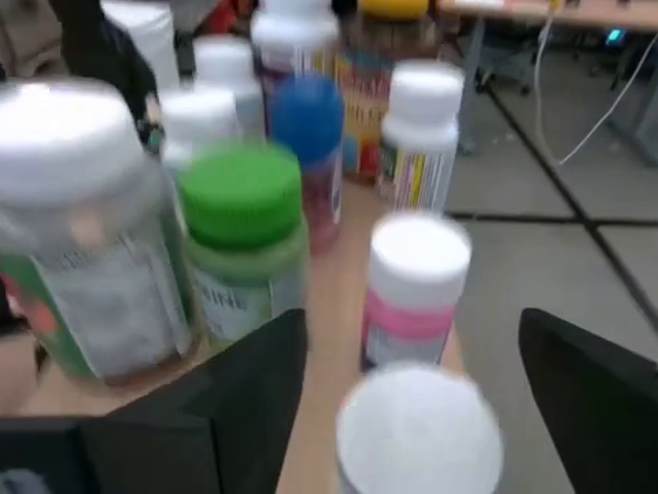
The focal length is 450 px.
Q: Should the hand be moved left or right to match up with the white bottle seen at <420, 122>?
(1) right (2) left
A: 1
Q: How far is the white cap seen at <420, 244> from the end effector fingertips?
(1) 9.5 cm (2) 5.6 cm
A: 2
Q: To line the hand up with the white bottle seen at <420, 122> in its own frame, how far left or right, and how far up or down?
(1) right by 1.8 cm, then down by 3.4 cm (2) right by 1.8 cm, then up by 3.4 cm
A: 2
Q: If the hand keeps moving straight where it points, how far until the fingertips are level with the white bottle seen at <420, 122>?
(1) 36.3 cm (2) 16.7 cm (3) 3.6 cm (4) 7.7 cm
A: 2
